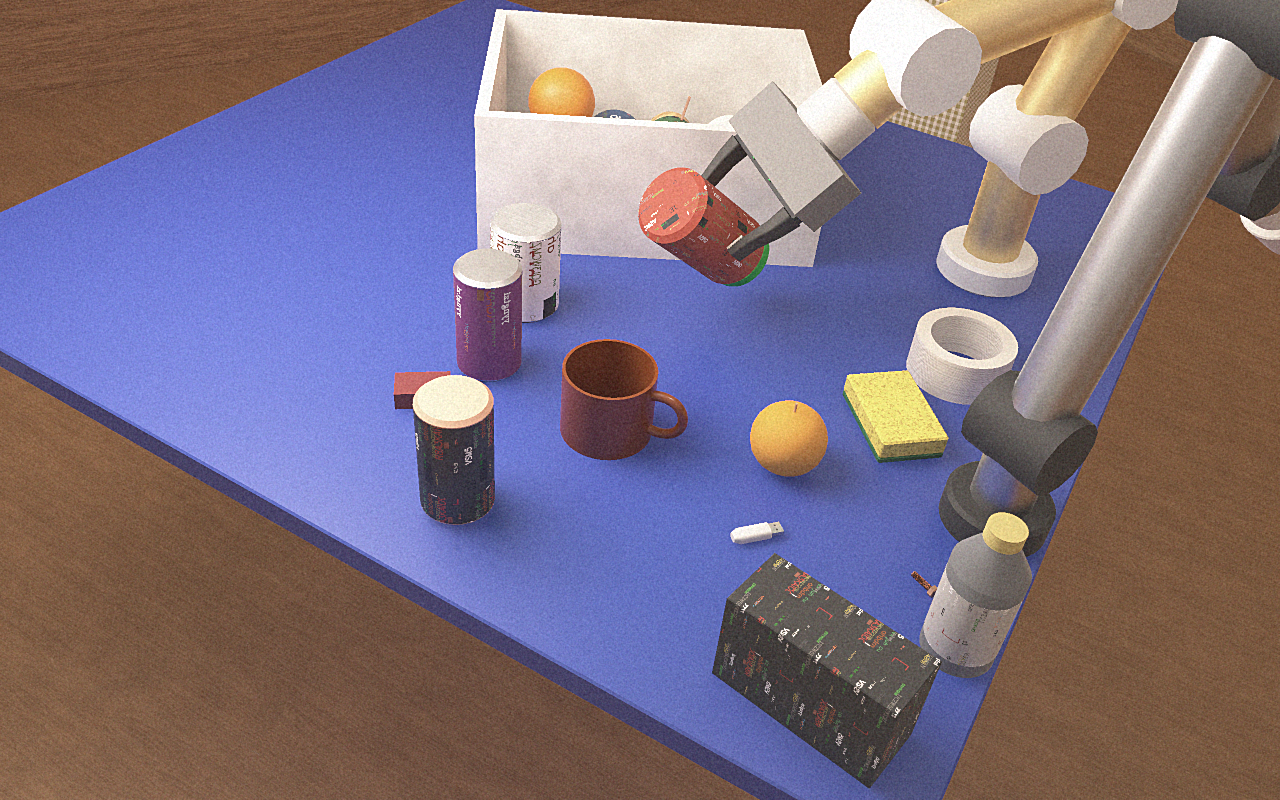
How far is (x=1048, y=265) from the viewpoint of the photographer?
1.36 meters

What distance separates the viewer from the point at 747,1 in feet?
13.19

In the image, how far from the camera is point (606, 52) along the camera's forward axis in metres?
1.44

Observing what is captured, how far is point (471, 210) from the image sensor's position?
135.7 centimetres

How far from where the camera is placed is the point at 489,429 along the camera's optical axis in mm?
912

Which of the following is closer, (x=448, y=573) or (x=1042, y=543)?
(x=448, y=573)

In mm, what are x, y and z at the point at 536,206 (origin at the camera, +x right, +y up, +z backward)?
(-110, 205, -1165)

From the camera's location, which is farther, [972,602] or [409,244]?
[409,244]

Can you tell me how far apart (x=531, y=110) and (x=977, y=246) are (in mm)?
561

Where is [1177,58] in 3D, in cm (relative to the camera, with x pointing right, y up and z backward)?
(186.6, 118.6, -381.0)

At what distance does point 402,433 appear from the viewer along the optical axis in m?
1.04

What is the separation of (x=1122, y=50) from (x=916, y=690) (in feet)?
12.54

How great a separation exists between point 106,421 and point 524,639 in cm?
48.7

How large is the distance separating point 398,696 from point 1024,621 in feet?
3.49

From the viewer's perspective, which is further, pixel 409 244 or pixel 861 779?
pixel 409 244

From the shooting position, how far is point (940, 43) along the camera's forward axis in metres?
1.00

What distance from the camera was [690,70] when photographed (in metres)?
1.45
